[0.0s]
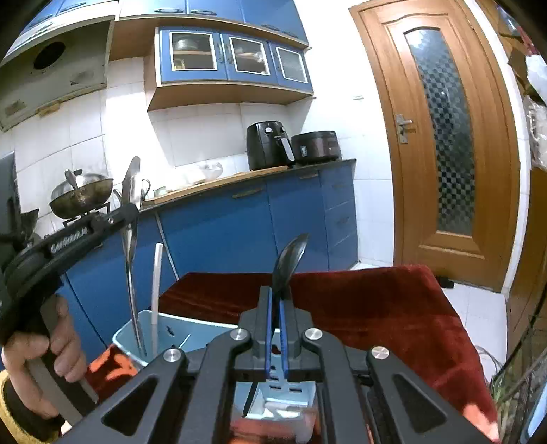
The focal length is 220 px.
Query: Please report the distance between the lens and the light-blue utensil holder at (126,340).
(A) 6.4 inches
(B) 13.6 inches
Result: A
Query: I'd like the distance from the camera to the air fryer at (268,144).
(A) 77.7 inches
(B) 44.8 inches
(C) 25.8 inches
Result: B
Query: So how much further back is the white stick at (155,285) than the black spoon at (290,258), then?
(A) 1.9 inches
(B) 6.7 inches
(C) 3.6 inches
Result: C
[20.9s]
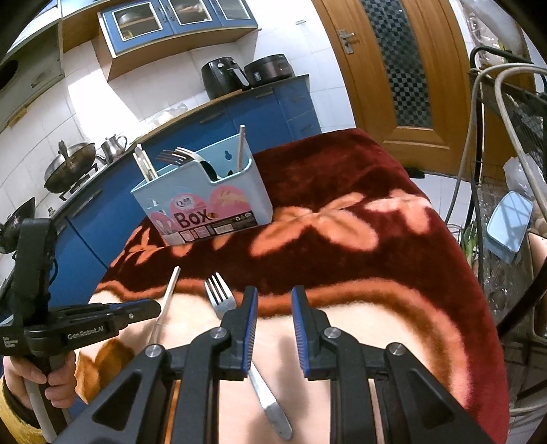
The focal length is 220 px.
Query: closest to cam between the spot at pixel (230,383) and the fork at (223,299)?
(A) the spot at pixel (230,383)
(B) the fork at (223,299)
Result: A
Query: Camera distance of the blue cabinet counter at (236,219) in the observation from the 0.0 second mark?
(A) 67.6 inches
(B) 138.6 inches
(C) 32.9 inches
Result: C
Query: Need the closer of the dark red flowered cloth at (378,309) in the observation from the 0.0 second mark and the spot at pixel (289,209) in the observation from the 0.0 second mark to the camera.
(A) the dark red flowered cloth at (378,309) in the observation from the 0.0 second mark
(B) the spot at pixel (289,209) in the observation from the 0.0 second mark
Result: A
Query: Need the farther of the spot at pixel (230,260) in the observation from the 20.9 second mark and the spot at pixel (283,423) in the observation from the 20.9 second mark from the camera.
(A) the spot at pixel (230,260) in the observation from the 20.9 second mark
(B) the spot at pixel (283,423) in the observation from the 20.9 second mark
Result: A
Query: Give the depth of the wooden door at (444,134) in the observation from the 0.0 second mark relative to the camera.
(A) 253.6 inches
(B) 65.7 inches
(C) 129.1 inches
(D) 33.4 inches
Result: D
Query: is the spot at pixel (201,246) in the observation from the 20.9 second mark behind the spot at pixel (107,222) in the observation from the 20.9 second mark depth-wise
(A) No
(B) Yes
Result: A
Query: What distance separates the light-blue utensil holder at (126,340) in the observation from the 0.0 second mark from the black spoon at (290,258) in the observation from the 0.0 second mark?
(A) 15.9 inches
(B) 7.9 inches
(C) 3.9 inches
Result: B
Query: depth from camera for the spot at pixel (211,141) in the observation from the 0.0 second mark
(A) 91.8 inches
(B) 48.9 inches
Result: B
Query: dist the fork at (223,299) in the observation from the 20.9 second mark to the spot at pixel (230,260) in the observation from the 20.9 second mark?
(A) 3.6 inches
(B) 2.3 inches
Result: B
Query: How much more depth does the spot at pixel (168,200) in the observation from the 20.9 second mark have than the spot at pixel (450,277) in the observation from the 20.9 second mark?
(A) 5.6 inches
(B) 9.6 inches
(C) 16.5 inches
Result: A
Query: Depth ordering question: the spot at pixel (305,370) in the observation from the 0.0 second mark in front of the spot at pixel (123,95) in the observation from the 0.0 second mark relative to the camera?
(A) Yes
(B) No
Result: A
